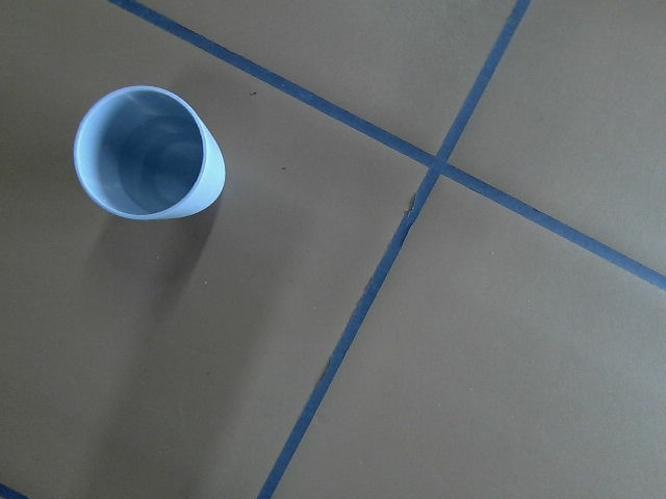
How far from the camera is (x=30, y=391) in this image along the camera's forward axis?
1.266 ft

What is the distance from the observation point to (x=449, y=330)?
39.1cm

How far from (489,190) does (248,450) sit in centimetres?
28.8

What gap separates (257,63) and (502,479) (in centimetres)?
39.2

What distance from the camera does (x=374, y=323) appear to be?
1.281ft

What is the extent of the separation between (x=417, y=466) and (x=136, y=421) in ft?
0.756

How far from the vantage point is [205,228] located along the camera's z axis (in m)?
0.388

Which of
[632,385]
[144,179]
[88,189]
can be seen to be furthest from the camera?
[632,385]

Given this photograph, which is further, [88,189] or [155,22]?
[155,22]

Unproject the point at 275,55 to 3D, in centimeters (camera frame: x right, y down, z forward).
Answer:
(-4.7, -15.5, 38.7)

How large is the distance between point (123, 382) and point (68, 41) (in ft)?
0.911

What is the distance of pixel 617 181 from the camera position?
39.1 cm

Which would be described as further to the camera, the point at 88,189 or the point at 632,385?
the point at 632,385

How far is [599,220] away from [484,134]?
4.64 inches

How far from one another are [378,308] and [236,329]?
116 mm

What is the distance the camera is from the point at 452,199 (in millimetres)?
390

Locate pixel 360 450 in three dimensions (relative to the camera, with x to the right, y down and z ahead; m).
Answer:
(0.021, 0.165, 0.391)

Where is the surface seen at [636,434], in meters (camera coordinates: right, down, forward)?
(0.248, 0.153, 0.394)

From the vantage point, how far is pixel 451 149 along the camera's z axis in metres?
0.389

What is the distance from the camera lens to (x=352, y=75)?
0.387m

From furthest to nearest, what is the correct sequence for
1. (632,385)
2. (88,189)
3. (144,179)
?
(632,385), (144,179), (88,189)

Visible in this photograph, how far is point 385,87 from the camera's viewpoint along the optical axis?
1.273 feet

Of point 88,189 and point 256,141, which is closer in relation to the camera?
point 88,189
